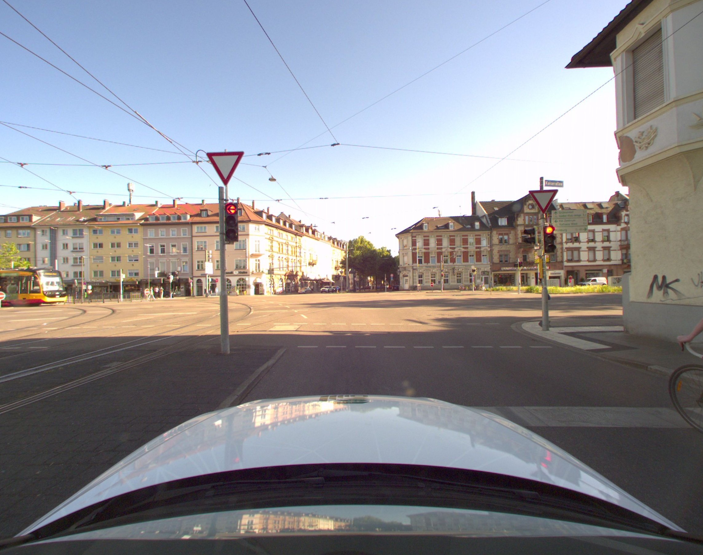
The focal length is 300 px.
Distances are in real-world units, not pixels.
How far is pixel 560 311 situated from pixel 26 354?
743 inches

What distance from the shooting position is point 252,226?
57.6m

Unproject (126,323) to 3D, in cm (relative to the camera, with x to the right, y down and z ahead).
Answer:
(-913, 183, 1167)

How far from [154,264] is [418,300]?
55846mm

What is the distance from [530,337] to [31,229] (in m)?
84.0

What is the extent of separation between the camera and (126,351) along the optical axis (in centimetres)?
641

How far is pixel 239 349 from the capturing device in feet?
21.5

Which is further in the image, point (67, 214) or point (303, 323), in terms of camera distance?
point (67, 214)

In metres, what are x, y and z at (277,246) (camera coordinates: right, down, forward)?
(-16.32, -6.75, 64.57)

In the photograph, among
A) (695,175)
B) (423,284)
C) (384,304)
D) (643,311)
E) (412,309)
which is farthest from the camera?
(423,284)

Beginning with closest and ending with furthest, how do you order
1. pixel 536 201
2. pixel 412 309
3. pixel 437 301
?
pixel 536 201
pixel 412 309
pixel 437 301

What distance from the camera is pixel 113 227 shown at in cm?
5671

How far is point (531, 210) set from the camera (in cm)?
5820

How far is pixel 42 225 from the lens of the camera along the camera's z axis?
5582cm

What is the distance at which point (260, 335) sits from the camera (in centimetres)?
822

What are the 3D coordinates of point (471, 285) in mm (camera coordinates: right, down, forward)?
(20994, 1505, 53250)

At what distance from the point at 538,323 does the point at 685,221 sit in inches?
188

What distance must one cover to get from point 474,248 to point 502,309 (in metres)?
46.4

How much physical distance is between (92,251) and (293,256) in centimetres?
3990

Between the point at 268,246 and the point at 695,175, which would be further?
the point at 268,246

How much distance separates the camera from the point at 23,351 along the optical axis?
6.55 metres

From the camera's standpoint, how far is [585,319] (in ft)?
35.5

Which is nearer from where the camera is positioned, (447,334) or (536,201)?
(447,334)
